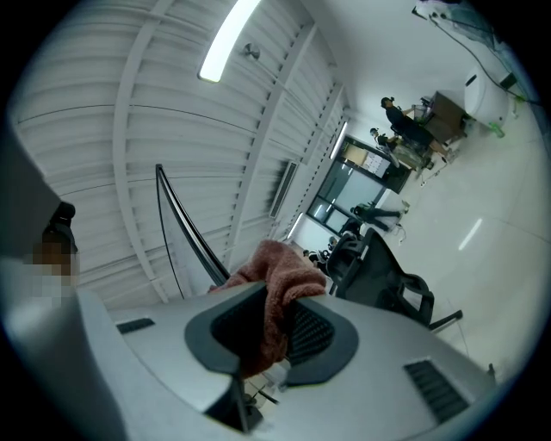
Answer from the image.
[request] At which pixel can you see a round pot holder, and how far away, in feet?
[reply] not in frame
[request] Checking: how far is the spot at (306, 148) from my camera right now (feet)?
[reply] 9.8
